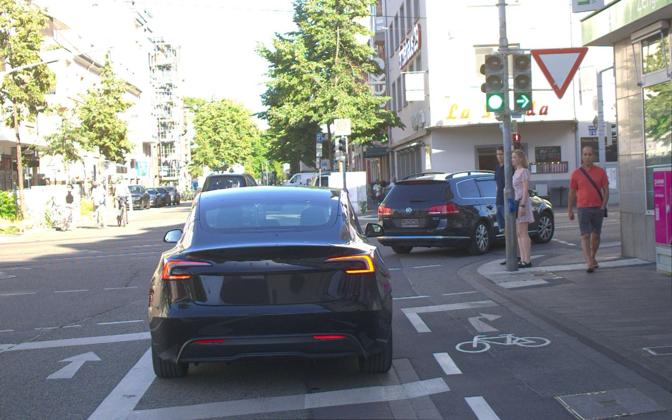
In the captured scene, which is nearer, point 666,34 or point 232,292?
point 232,292

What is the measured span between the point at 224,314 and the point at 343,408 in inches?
41.1

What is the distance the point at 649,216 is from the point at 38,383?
10.9 metres

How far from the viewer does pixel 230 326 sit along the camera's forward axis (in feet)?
26.6

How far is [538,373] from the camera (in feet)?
29.6

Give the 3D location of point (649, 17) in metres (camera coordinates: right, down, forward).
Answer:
(4.15, -2.46, 15.77)

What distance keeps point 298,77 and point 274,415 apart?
4211 centimetres

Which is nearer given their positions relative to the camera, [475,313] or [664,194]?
[475,313]

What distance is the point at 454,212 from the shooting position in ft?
66.1

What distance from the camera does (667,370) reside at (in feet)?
27.4

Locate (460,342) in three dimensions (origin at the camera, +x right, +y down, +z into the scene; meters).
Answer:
(1.14, 1.21, 10.75)

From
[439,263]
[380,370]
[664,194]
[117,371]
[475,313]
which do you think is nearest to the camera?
[380,370]

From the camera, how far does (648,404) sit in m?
7.60

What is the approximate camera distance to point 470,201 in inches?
807

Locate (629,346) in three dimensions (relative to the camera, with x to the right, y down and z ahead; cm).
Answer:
(236, 112, 957)

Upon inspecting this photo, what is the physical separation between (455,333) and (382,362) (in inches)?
114

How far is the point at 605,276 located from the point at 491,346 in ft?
20.5

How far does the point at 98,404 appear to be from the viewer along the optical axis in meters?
8.43

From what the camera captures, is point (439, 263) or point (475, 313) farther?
point (439, 263)

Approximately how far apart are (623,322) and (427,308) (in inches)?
112

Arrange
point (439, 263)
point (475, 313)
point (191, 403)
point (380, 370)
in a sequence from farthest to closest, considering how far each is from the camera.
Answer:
point (439, 263) → point (475, 313) → point (380, 370) → point (191, 403)

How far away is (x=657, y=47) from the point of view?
1711 centimetres

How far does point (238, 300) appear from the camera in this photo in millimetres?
8022
